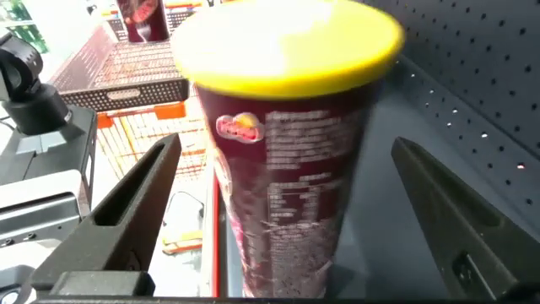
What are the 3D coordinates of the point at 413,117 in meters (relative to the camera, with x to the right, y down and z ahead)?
(0.212, -0.049, 0.398)

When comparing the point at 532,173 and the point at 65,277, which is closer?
the point at 65,277

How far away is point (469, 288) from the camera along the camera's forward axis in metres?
0.076

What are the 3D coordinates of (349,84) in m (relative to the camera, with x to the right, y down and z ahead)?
(0.021, -0.017, 0.071)

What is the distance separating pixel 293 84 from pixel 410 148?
68 mm

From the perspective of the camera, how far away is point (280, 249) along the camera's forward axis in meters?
0.119

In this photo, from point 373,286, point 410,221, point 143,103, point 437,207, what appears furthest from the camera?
point 143,103

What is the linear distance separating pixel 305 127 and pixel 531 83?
0.971 ft

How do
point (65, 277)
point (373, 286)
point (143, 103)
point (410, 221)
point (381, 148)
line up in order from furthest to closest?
1. point (143, 103)
2. point (381, 148)
3. point (410, 221)
4. point (373, 286)
5. point (65, 277)

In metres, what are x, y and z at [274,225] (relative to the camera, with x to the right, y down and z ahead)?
(0.003, 0.029, 0.108)

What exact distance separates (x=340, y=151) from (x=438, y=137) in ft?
1.119

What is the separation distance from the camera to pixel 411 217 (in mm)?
283

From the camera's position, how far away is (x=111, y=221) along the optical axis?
0.267 ft

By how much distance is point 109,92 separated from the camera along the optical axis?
64.3 centimetres

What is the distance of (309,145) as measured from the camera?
0.082 metres

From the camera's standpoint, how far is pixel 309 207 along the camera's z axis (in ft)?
0.333

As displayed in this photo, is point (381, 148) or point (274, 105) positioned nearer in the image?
point (274, 105)

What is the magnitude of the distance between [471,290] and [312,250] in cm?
5.9

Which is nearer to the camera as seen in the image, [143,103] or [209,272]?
[209,272]

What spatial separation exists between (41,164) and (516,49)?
0.659 m

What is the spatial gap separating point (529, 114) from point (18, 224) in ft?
2.065

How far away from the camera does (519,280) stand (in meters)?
0.062

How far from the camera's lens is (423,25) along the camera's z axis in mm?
387
